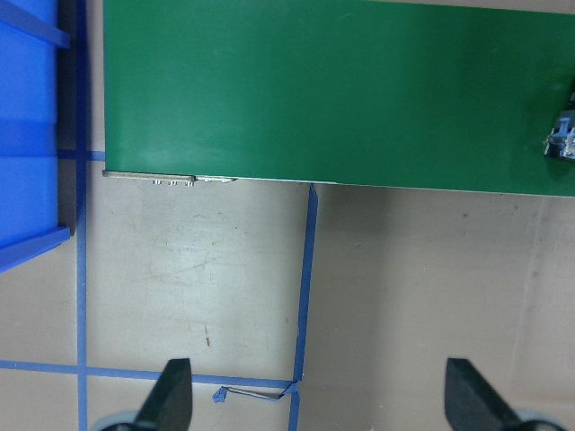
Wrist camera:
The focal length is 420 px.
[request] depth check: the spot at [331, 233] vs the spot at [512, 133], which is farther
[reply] The spot at [331, 233]
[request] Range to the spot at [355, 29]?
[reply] 34.2cm
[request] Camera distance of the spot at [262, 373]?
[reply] 46.6cm
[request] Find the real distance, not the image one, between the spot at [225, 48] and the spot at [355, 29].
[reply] 10.8cm
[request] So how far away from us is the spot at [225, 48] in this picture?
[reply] 34.4cm
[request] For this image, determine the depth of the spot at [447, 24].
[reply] 34.2cm
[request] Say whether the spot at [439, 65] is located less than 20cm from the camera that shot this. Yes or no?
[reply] No
